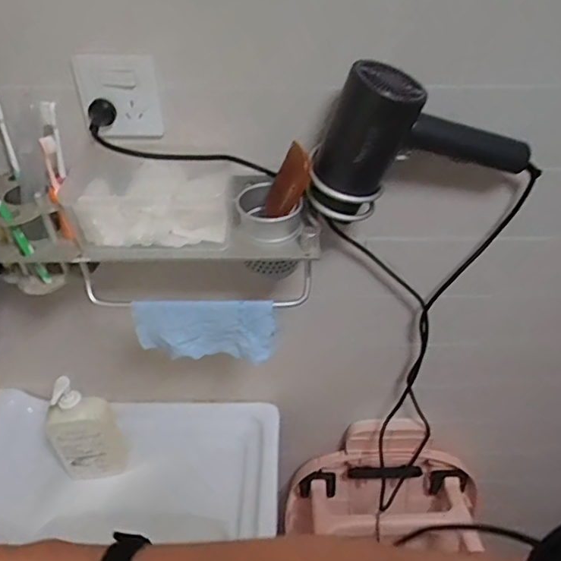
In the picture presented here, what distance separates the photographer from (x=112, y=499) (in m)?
0.811

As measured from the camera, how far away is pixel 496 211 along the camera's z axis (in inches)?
24.65

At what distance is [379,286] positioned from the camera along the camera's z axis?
736 mm

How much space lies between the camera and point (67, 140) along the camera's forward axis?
1.908 feet

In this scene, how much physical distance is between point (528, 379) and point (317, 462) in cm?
40.1

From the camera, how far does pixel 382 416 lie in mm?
898

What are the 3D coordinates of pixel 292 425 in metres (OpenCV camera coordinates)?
(0.022, 0.263, 0.960)

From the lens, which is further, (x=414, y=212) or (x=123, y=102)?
(x=414, y=212)

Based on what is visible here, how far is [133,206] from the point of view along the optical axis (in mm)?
587

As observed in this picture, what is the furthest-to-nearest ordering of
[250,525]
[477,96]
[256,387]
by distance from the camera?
[256,387] → [250,525] → [477,96]

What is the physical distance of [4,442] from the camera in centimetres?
82.1

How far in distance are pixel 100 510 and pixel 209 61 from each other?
2.165ft

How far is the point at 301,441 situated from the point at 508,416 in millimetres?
371

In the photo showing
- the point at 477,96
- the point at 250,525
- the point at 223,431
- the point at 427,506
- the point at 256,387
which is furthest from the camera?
the point at 427,506

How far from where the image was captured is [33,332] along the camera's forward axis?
31.37 inches

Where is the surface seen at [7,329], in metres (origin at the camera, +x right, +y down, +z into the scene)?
(-0.409, 0.073, 0.798)

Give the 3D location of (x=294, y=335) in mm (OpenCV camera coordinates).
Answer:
(23, 91, 870)

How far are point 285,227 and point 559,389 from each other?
598mm

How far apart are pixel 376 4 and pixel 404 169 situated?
18.1cm

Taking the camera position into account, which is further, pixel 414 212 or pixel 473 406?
pixel 473 406

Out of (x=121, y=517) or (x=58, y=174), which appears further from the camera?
(x=121, y=517)

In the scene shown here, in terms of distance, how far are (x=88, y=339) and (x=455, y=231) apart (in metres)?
0.574

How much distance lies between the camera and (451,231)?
65.8cm
